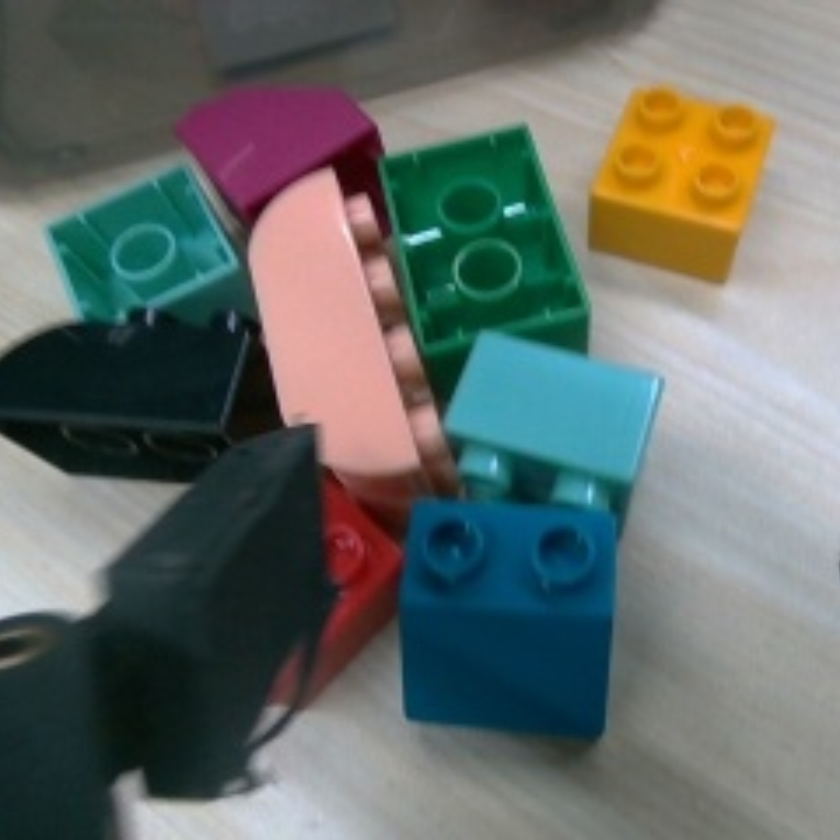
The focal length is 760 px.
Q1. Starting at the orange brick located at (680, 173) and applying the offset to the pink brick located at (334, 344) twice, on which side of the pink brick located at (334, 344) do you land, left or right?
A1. left

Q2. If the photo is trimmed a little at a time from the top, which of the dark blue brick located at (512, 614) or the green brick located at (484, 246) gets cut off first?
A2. the green brick

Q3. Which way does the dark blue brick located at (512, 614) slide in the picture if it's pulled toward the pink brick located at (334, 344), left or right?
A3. left

